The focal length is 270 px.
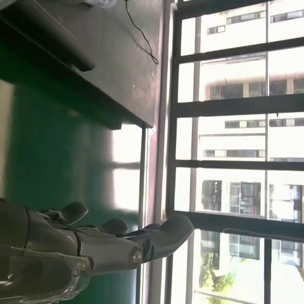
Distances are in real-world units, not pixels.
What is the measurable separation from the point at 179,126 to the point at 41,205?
6.956ft

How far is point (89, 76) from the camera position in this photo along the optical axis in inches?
17.08

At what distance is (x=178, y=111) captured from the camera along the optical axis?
2.430m

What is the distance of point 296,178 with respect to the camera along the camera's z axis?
7.094ft

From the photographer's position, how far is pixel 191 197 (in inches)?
94.19

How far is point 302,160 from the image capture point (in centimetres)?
215.9

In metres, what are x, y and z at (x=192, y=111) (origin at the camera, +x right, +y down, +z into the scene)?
(0.337, -0.348, 2.397)

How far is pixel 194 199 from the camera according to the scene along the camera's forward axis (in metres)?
2.387

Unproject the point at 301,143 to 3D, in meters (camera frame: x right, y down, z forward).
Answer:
(1.094, -0.067, 2.170)

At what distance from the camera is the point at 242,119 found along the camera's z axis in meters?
2.301

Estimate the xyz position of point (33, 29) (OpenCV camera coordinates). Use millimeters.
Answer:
(-139, -145, 306)

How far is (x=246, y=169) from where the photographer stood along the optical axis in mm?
2274

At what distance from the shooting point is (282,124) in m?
2.215

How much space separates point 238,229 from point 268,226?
213 millimetres
